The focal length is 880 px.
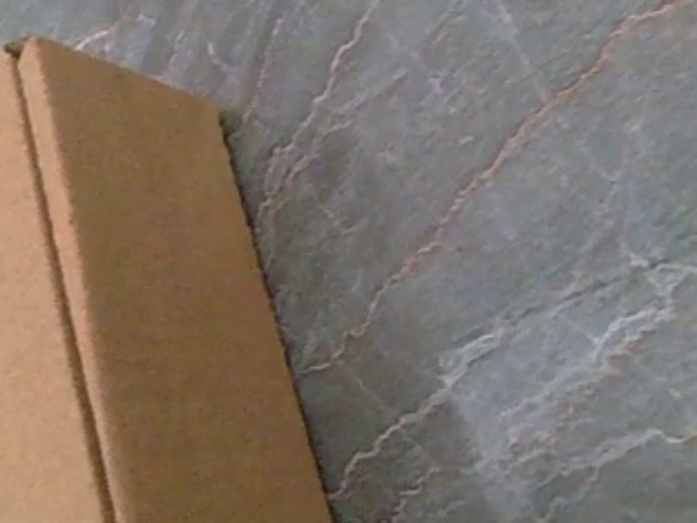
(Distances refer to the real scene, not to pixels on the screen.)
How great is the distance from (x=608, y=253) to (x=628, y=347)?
1.3 cm

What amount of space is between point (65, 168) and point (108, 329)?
2.5 cm

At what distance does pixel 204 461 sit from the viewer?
12.5cm

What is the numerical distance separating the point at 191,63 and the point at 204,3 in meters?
0.012

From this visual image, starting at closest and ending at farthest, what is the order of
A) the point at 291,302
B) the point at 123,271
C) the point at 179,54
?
the point at 123,271, the point at 291,302, the point at 179,54

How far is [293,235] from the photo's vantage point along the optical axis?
152 millimetres

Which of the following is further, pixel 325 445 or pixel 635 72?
pixel 325 445

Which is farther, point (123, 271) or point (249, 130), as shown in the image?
point (249, 130)

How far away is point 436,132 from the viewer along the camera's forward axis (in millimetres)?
136

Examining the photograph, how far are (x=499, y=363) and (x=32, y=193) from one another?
0.073 m

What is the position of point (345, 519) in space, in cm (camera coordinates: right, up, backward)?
(-0.1, -4.2, -13.9)

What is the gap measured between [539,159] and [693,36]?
2.6 cm

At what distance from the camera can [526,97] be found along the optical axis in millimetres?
127

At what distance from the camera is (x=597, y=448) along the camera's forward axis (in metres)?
0.116

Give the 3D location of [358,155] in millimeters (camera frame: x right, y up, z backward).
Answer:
(2, 17, -145)

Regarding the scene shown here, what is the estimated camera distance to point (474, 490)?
127 mm

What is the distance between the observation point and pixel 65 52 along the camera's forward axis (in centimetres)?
13.9

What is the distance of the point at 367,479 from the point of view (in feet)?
0.454

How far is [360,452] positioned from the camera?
0.457ft

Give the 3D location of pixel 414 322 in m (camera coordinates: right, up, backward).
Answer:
(0.010, -0.010, -0.135)

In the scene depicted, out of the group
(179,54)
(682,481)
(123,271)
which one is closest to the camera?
(682,481)

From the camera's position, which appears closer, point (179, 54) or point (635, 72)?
point (635, 72)
